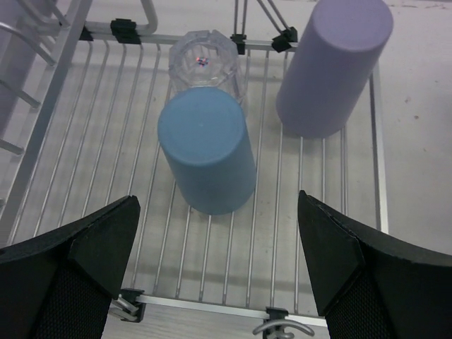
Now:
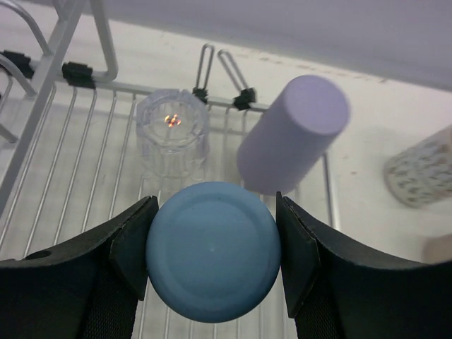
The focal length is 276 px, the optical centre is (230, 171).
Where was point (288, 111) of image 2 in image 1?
[319, 34]
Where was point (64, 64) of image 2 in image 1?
[112, 21]
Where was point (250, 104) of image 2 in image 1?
[290, 43]
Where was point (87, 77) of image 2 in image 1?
[132, 31]
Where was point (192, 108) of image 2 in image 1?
[223, 48]
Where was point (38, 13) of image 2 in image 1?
out of view
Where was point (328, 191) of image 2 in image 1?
[374, 129]
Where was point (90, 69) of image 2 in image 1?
[134, 23]
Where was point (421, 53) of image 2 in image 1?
out of view
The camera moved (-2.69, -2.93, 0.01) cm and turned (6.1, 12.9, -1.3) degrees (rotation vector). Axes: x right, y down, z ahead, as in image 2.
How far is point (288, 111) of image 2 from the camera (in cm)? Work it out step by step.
In image 1: (319, 34)
Lens distortion: small
Corrected for the turn = (319, 34) rotated by (-6.1, -12.9, 1.3) degrees = (254, 75)
Disparity in y = 75 − 111 = -36 px
Pixels from centre = 75 − 171 = -96 px
Depth = (focal length × move down − pixels from centre × move ahead) ÷ disparity = (276 × (-2.93) − (-96) × 0.01) ÷ (-36) = (-808.68 − (-0.96)) ÷ (-36) = -807.72 ÷ (-36) = 22.4 cm
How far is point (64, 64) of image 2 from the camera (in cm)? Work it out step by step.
In image 1: (112, 21)
Lens distortion: small
Corrected for the turn = (112, 21) rotated by (-6.1, -12.9, 1.3) degrees = (42, 37)
Disparity in y = 37 − 64 = -27 px
Pixels from centre = 37 − 171 = -134 px
Depth = (focal length × move down − pixels from centre × move ahead) ÷ disparity = (276 × (-2.93) − (-134) × 0.01) ÷ (-27) = (-808.68 − (-1.34)) ÷ (-27) = -807.34 ÷ (-27) = 29.9 cm
